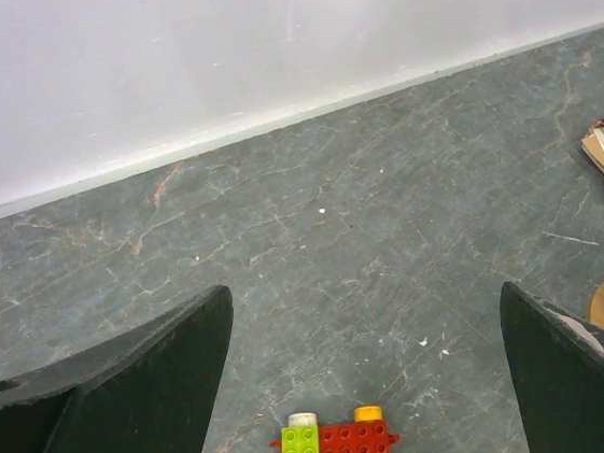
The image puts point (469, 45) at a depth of 68.7 centimetres.
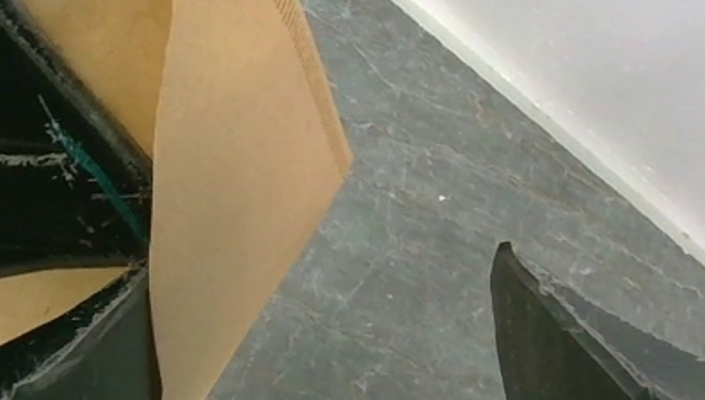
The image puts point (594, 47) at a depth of 61.6 centimetres.
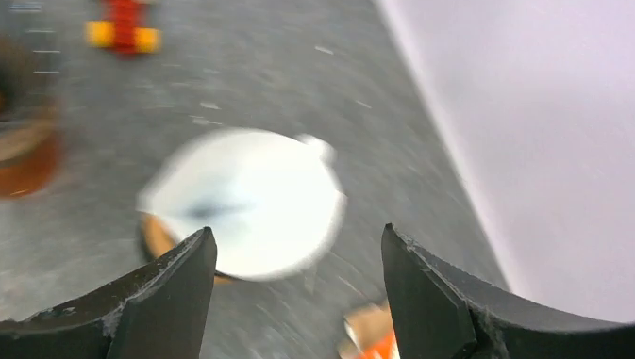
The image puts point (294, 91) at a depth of 55.8 centimetres.
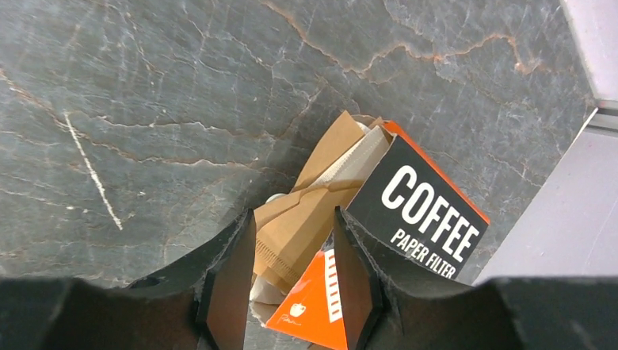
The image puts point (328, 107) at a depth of 22.6 centimetres.
